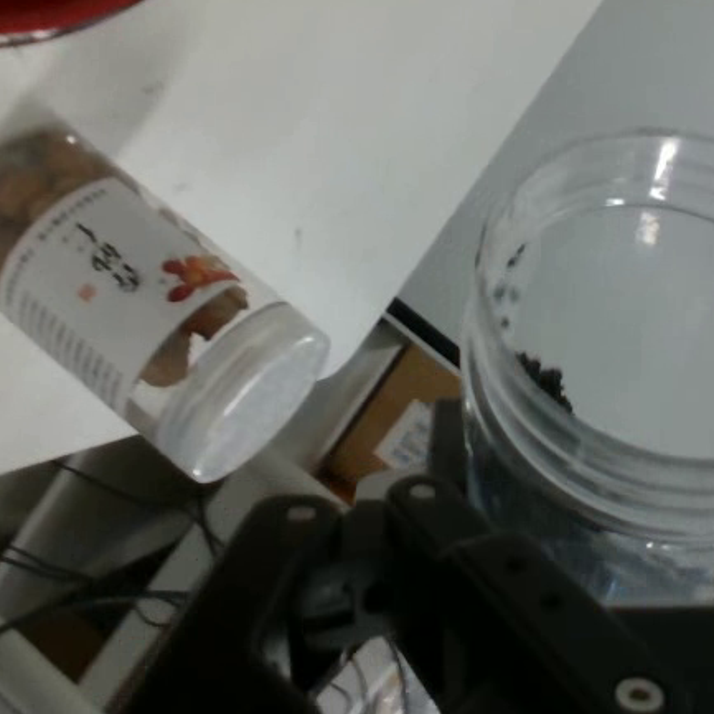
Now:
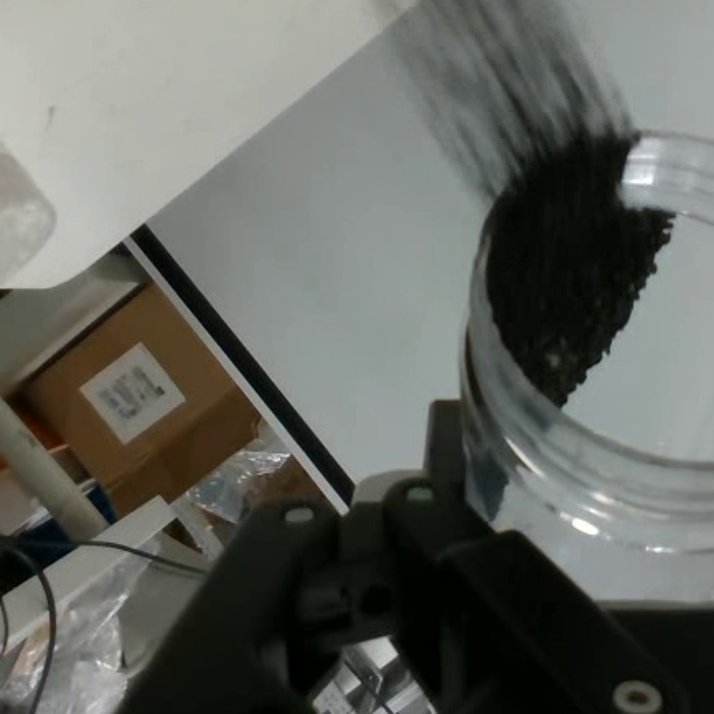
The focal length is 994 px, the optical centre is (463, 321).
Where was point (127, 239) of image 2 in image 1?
[384, 314]
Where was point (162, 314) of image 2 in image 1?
[426, 369]
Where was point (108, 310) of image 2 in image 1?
[381, 376]
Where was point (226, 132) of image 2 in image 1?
[444, 198]
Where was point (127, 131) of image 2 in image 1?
[361, 225]
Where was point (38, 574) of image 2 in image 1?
hidden
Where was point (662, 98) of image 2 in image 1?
out of view
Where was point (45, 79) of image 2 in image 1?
[286, 208]
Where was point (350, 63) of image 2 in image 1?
[539, 91]
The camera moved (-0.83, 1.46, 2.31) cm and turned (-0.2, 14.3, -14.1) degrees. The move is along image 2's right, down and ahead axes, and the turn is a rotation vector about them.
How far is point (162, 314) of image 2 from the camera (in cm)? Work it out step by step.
In image 1: (426, 369)
Lens distortion: small
With the camera's turn undone = (426, 369) rotated by (0.2, -14.3, 14.1) degrees = (162, 325)
Parallax in y = 325 - 314 = 11 px
Pixels from centre = 325 - 321 = 4 px
Depth = (focal length * move down - pixels from centre * move ahead) / parallax = (994 * 1.46 - 4 * 2.31) / 11 = (1451.24 - 9.24) / 11 = 1442 / 11 = 131.1 cm
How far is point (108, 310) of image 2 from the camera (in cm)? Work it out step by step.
In image 1: (381, 376)
Lens distortion: small
With the camera's turn undone = (381, 376) rotated by (0.2, -14.3, 14.1) degrees = (112, 321)
Parallax in y = 321 - 310 = 11 px
Pixels from centre = 321 - 321 = 0 px
Depth = (focal length * move down - pixels from centre * move ahead) / parallax = (994 * 1.46 - 0 * 2.31) / 11 = (1451.24 - 0) / 11 = 1451.24 / 11 = 131.9 cm
